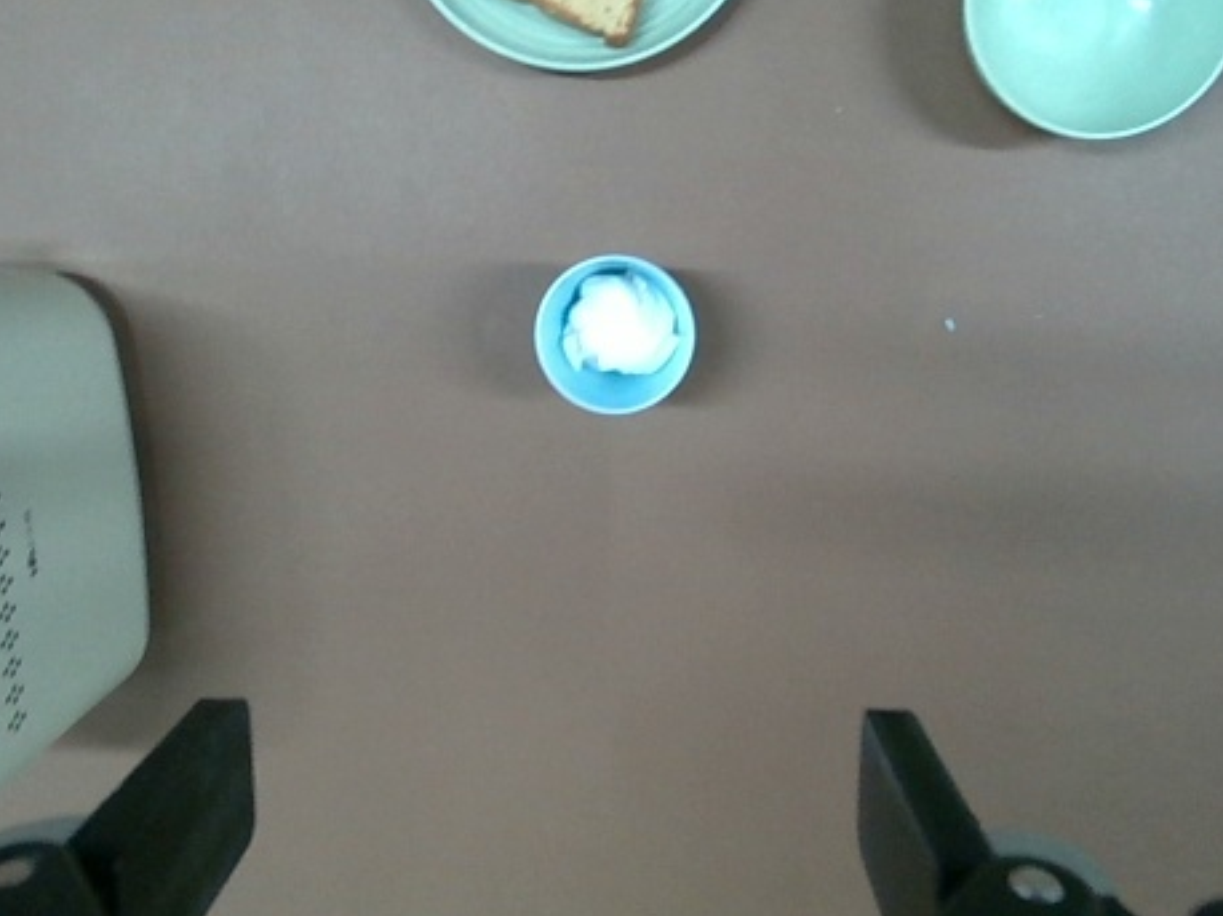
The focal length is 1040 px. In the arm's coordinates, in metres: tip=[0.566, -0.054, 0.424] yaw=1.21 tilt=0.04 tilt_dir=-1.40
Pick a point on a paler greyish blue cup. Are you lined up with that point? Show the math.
Paler greyish blue cup: at (615, 332)
Spot straight below the gripper: (634, 400)
Offset right in the picture: about -0.008 m
Offset up in the picture: about 0.042 m
Picture right, in the arm's axes = (cos(yaw), sin(yaw)) = (cos(1.21), sin(1.21)) = (0.353, 0.936)
Picture up, in the arm's axes = (-sin(yaw), cos(yaw)) = (-0.936, 0.353)
Move = offset right * picture right + offset up * picture up = -0.008 * (0.353, 0.936) + 0.042 * (-0.936, 0.353) = (-0.042, 0.007) m
New position = tip + move = (0.566, -0.054) + (-0.042, 0.007) = (0.524, -0.047) m
Distance to move = sqrt((-0.042)^2 + 0.007^2) = 0.043 m
Lined up (within 0.02 m)? 0.043 >= 0.02, so no
